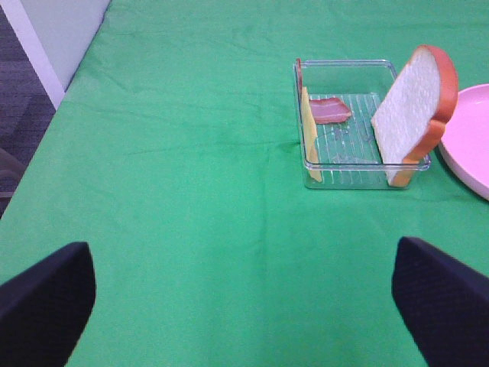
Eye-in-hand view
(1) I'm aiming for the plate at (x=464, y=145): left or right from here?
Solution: right
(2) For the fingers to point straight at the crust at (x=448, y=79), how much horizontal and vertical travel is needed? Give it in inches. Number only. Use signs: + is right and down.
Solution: +7.8, -0.9
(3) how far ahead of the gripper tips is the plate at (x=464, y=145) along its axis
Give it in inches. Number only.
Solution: 13.5
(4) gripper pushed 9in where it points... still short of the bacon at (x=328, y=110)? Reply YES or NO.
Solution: YES
